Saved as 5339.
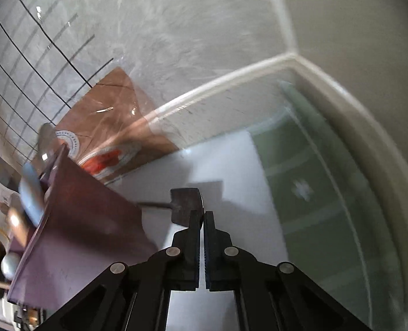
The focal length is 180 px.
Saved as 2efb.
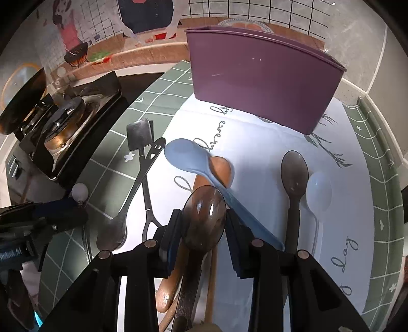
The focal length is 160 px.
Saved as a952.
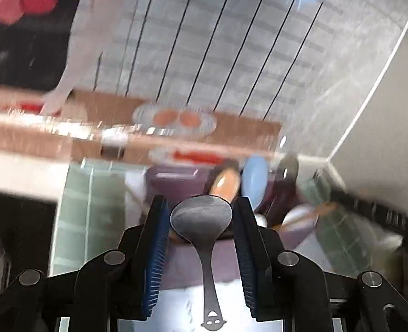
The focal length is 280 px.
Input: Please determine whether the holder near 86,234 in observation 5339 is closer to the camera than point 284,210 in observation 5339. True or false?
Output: True.
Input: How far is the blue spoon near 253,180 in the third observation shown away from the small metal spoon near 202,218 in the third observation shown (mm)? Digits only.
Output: 188
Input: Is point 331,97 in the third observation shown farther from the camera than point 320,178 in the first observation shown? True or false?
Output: True.
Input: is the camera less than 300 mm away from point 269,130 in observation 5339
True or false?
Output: True.
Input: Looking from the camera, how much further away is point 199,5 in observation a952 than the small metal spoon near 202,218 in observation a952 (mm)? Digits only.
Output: 142
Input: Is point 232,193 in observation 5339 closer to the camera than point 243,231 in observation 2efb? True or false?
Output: False.
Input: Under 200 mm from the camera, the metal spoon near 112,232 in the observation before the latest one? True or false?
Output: True.
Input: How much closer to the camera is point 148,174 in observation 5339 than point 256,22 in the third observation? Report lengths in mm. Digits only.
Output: 103
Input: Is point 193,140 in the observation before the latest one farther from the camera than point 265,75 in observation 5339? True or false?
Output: True.
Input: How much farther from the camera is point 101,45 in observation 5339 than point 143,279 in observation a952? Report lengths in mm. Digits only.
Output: 27
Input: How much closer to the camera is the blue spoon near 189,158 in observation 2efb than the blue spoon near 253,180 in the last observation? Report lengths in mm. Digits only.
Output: 161
